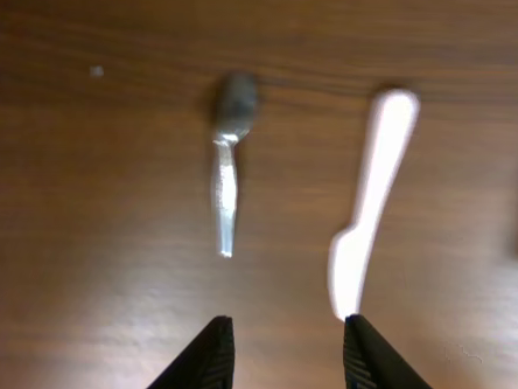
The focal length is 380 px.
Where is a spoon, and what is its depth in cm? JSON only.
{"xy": [237, 102], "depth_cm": 24.2}
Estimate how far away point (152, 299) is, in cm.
30.3
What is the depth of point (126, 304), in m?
0.307
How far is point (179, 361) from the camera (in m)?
0.070
